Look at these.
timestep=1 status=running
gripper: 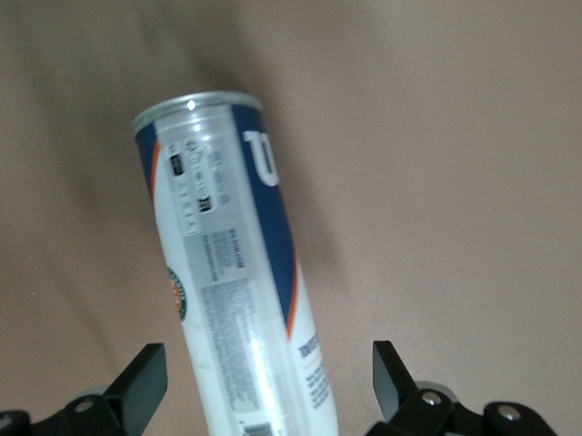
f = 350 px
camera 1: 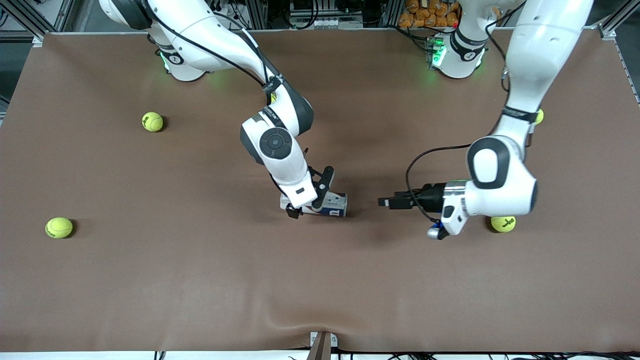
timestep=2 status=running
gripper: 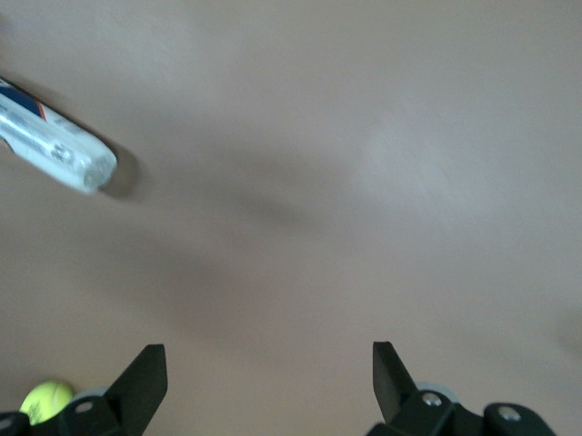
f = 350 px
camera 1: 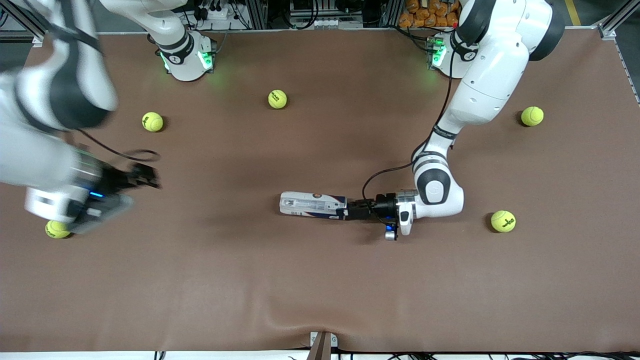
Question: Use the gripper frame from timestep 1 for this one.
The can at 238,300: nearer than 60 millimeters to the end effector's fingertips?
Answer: yes

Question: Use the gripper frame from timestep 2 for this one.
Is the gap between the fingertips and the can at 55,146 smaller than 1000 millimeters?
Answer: yes

